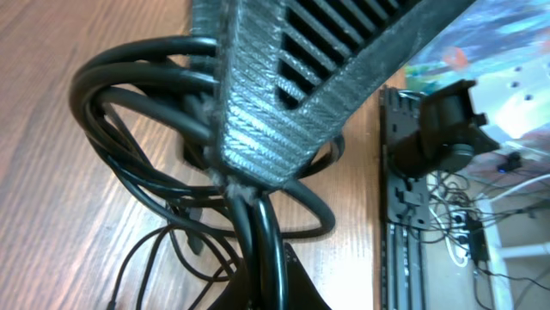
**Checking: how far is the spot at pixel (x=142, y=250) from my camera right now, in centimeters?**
Estimated at 31.9 centimeters.

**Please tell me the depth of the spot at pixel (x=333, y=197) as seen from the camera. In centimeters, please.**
Close to 40.6 centimeters.

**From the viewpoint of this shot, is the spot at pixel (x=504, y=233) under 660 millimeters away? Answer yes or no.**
No.

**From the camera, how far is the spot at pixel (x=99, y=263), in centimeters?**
About 30.3 centimeters from the camera.

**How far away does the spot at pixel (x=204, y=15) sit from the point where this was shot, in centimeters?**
About 7.9 centimeters from the camera.

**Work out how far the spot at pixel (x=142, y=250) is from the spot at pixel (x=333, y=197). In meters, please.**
Roughly 0.257 meters in a straight line.

